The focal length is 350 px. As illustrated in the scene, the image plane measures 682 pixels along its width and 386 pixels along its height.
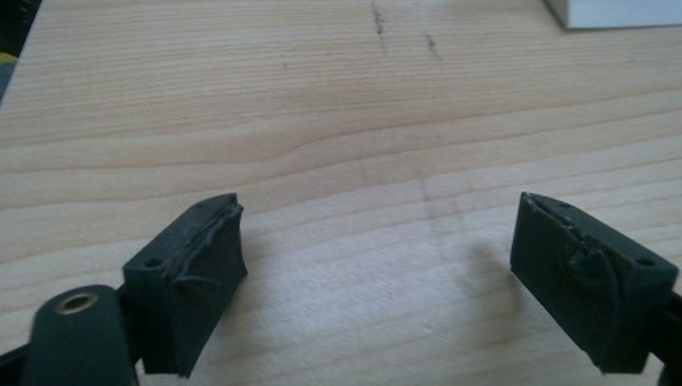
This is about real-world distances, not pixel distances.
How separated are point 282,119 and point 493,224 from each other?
0.081 m

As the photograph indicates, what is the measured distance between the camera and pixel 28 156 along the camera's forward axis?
0.375ft

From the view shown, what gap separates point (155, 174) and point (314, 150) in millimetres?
53

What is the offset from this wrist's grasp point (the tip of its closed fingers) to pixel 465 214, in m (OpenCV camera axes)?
(0.031, 0.000, 0.001)

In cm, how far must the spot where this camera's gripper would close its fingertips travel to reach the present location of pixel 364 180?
1.2

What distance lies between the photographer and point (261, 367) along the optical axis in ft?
0.298

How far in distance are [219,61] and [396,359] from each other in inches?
4.87

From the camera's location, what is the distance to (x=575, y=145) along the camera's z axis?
0.425 ft

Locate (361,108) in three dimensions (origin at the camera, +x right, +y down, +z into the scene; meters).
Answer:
(0.007, -0.032, 0.132)

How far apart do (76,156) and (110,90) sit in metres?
0.029

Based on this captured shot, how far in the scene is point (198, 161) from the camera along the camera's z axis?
4.61 inches

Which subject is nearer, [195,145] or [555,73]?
[195,145]

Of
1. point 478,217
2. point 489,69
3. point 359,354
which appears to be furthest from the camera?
point 489,69

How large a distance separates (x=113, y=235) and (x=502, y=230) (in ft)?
0.396

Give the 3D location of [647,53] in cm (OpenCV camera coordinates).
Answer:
(13.6, -6.2, 15.5)

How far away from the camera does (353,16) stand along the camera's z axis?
15.5 centimetres

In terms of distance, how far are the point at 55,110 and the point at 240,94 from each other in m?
0.065

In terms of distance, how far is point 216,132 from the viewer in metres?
0.123

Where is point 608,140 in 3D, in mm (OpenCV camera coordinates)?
(102, -20, 131)

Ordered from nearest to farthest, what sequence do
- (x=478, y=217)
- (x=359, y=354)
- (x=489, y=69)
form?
(x=359, y=354) → (x=478, y=217) → (x=489, y=69)

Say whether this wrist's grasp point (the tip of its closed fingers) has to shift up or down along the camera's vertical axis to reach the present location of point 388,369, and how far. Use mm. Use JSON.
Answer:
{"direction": "down", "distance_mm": 39}

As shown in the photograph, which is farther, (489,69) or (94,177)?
(489,69)

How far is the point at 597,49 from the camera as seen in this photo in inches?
6.09

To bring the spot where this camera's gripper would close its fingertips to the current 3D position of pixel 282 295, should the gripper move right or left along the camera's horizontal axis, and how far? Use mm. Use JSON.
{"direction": "left", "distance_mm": 26}

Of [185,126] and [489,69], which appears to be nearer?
[185,126]

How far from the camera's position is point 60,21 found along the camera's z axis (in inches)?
5.63

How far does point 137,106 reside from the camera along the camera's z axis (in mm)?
126
